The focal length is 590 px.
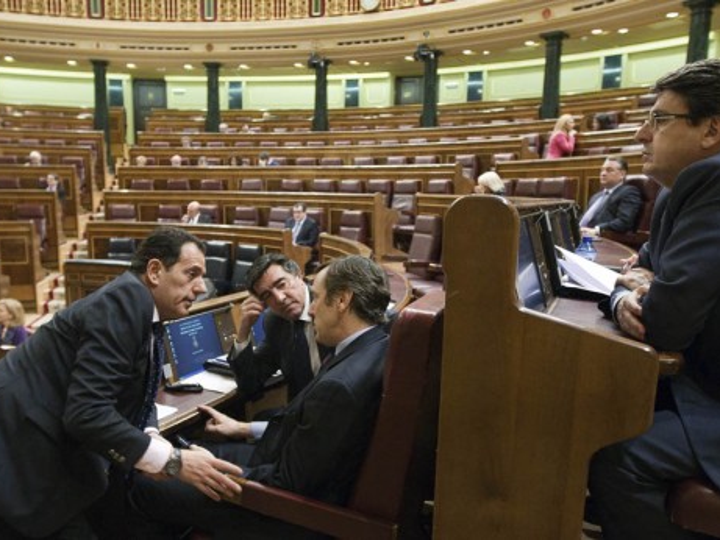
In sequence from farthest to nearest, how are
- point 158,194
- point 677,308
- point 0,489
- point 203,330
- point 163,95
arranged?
point 163,95 → point 158,194 → point 203,330 → point 0,489 → point 677,308

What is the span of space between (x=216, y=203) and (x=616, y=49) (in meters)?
7.84

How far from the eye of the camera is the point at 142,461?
1.04 metres

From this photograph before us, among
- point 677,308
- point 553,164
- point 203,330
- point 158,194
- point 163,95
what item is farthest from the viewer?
point 163,95

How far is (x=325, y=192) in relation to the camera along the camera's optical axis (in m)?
5.50

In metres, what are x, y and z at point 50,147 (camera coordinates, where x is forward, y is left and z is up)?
(7.32, 3.95, 1.57)

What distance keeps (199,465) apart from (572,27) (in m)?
8.06

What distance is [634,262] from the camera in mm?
1437

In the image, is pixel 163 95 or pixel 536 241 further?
pixel 163 95

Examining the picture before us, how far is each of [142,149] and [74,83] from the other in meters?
5.93

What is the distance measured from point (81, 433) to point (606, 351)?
0.85 m

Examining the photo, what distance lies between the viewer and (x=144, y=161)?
7.15 meters

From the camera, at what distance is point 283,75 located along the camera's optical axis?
12.2 meters

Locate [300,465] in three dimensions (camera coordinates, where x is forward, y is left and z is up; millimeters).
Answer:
(1061, 108, -355)

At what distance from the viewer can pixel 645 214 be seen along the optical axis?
320cm

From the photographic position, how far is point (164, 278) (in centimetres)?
117

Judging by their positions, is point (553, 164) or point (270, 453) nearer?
point (270, 453)

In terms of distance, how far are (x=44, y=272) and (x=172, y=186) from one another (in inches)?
61.1

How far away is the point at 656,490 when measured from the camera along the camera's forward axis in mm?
834

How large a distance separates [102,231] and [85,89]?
8.55 meters

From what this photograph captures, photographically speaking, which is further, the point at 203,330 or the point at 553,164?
the point at 553,164

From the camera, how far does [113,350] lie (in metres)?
1.04

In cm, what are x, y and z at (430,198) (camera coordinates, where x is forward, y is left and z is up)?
(436, -51, 52)
